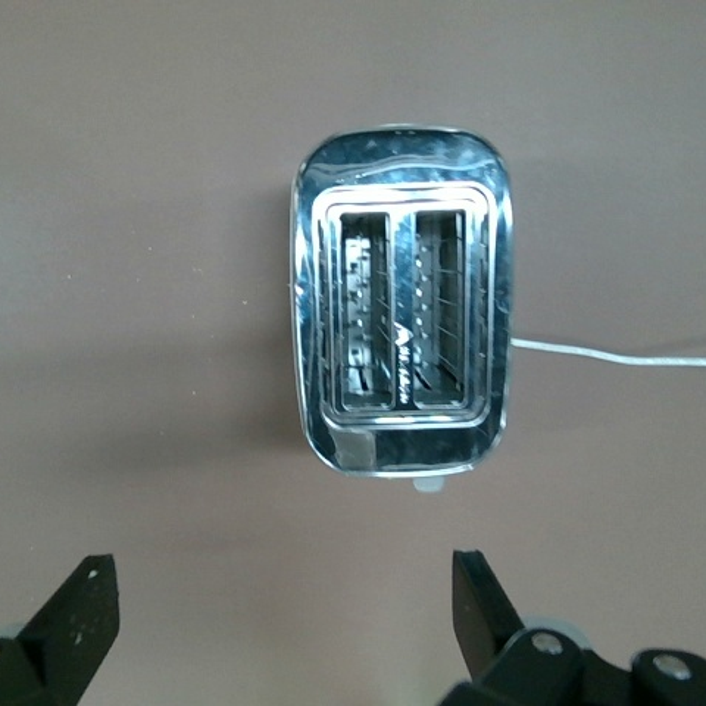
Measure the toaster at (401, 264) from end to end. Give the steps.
Actual span ~ 24.8 cm
Edges: (401, 125), (401, 475)
Span in pixels = 475 - 125 = 350 px
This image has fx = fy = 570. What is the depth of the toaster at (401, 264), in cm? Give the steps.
Depth = focal length * actual span / span in pixels = 570 * 24.8 / 350 = 40.4 cm
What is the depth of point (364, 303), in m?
0.460
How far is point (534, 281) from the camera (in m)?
0.573
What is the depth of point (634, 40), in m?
0.534
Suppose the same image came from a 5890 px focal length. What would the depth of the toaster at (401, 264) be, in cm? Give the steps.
Depth = focal length * actual span / span in pixels = 5890 * 24.8 / 350 = 417.3 cm
